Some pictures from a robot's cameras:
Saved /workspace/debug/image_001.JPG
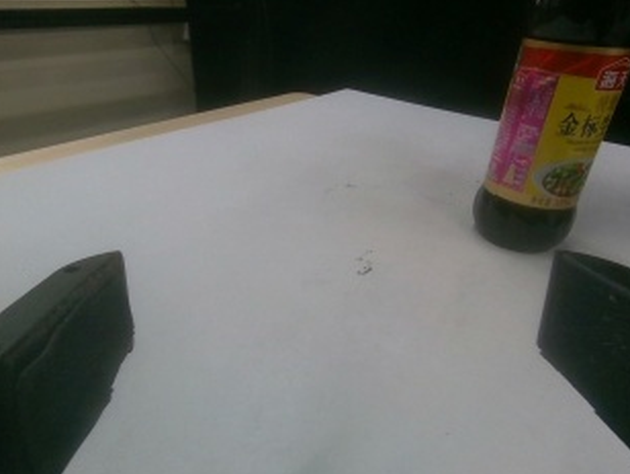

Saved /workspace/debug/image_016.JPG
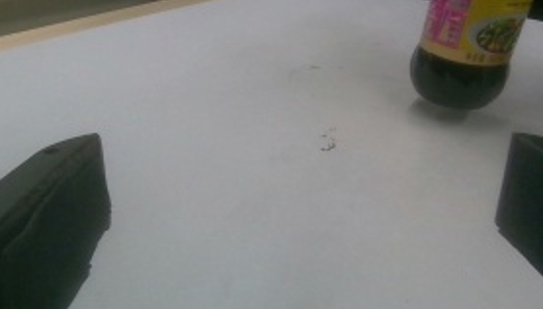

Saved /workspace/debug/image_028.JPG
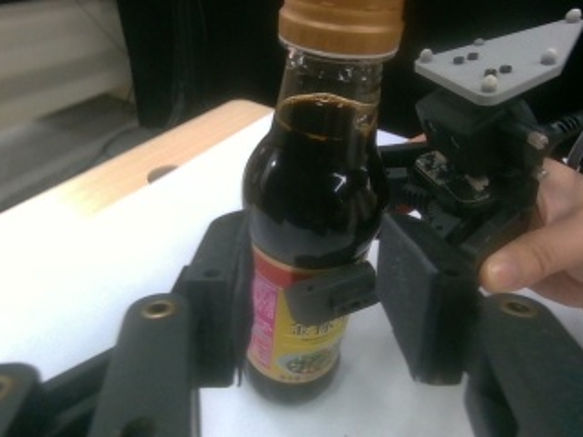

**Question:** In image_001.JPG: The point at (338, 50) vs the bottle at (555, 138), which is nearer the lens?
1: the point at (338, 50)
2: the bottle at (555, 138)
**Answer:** 2: the bottle at (555, 138)

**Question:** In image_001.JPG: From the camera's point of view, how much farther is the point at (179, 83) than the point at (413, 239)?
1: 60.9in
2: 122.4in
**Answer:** 1: 60.9in

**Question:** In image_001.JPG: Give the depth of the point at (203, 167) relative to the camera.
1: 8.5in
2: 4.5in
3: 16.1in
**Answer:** 3: 16.1in

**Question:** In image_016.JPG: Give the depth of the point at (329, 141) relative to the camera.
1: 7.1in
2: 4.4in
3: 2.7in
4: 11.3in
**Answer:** 4: 11.3in

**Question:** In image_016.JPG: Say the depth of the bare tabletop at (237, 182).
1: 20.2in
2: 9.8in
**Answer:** 2: 9.8in

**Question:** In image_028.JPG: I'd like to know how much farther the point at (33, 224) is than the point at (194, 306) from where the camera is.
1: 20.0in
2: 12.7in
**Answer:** 2: 12.7in

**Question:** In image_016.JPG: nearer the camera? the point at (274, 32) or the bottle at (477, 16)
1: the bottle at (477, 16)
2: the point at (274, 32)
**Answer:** 1: the bottle at (477, 16)

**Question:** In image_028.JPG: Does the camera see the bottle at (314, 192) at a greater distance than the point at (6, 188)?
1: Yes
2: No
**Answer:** 2: No

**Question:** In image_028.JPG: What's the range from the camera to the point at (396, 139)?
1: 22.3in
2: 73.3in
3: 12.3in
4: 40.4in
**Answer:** 1: 22.3in

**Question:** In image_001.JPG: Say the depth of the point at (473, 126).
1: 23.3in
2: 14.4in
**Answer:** 1: 23.3in

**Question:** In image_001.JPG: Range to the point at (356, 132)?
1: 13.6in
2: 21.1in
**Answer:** 2: 21.1in

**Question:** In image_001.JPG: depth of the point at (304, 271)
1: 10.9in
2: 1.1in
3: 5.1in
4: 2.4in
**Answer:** 1: 10.9in

